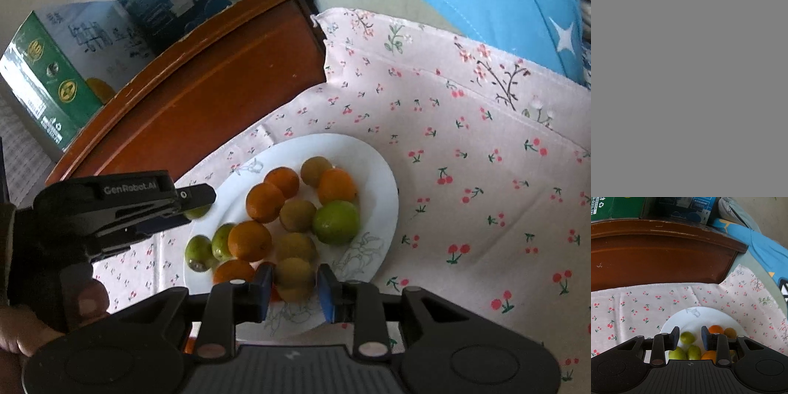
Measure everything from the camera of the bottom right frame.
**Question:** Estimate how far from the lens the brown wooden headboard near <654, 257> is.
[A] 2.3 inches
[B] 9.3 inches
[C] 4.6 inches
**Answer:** B

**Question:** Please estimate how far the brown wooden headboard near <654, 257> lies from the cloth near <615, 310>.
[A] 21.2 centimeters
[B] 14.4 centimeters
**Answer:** B

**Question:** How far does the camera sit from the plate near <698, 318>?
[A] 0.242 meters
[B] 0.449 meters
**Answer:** A

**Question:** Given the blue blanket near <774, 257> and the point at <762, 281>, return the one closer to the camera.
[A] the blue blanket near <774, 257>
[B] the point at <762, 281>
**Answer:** A

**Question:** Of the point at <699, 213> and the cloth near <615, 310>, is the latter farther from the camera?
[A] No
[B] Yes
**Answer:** A

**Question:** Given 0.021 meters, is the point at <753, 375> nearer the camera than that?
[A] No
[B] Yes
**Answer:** A

